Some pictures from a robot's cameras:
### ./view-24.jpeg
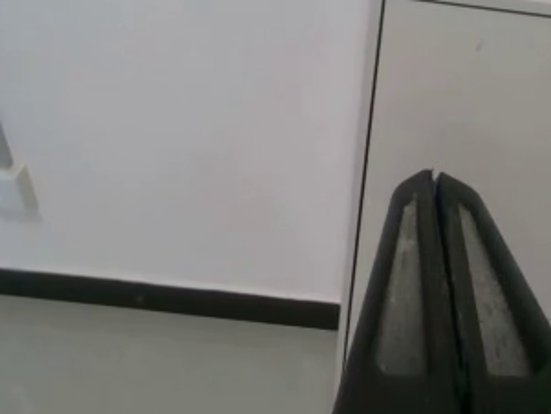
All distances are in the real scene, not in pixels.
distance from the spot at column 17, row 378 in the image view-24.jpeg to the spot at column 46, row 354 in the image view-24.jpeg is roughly 53 millimetres
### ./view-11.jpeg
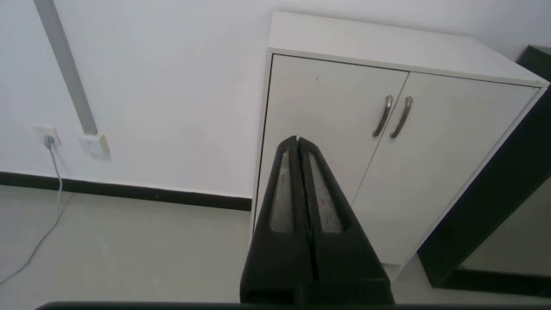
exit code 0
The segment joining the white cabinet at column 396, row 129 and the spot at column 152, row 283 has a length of 778 millimetres.
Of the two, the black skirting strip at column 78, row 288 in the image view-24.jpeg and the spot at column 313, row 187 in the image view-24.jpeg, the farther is the black skirting strip at column 78, row 288 in the image view-24.jpeg.
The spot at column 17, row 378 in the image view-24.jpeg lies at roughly 1005 millimetres from the camera.
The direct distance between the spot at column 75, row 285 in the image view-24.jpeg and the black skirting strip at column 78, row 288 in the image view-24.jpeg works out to 9 millimetres.
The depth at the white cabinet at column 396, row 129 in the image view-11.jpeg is 512 millimetres.
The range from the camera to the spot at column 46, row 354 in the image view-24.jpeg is 1035 millimetres.
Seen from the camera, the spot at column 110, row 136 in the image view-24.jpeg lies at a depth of 879 millimetres.
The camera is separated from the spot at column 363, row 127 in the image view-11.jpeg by 518 millimetres.
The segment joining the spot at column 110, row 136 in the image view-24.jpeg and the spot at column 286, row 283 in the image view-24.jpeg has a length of 351 millimetres.
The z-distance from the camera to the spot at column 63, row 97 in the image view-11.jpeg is 783 millimetres.
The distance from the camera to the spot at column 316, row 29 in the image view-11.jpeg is 540 millimetres.
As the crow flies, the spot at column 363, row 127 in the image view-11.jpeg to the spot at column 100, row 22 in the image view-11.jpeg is 645 millimetres.
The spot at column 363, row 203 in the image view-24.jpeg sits 536 millimetres from the camera.
